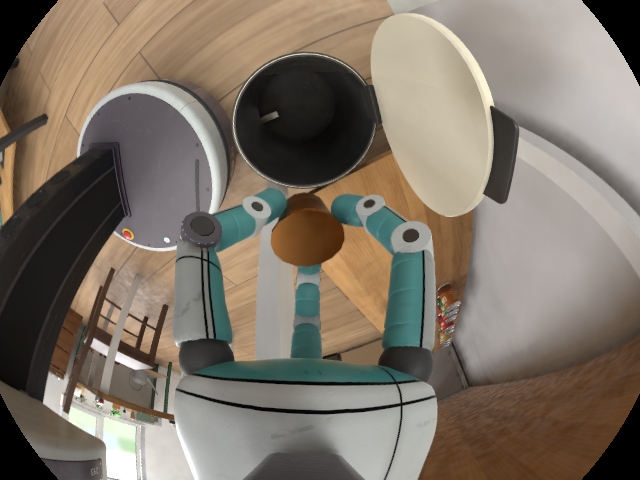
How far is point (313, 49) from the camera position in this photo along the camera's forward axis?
45.2cm

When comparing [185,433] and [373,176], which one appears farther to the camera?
[373,176]

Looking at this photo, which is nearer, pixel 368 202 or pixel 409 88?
pixel 368 202

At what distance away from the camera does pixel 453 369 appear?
1.742 meters

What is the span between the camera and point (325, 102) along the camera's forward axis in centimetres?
55.3

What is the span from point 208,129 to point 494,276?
1.021m

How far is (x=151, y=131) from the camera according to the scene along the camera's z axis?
33.5cm

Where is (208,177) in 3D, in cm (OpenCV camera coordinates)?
(-26.5, -14.8, 44.6)

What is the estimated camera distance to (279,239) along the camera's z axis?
10.1cm

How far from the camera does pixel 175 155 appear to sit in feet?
1.278

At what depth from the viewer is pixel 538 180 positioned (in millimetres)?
258

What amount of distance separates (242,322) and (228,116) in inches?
51.46

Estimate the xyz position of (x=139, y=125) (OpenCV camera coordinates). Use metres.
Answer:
(-0.413, -0.262, 0.315)

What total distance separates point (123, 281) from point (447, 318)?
1.918 metres

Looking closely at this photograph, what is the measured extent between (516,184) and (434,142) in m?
0.372

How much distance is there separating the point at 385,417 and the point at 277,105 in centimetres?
68.2

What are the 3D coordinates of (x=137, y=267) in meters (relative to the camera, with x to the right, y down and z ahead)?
(-1.036, 0.156, 0.897)

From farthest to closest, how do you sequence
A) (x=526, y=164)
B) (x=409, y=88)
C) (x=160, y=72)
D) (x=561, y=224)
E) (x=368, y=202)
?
1. (x=160, y=72)
2. (x=526, y=164)
3. (x=561, y=224)
4. (x=409, y=88)
5. (x=368, y=202)

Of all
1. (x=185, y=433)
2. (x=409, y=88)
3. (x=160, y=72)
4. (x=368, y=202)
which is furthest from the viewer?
(x=160, y=72)

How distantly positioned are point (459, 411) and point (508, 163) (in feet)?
3.524

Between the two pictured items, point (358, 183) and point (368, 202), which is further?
point (358, 183)

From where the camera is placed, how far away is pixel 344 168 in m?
0.394

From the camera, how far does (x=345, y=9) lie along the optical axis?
1.187 ft
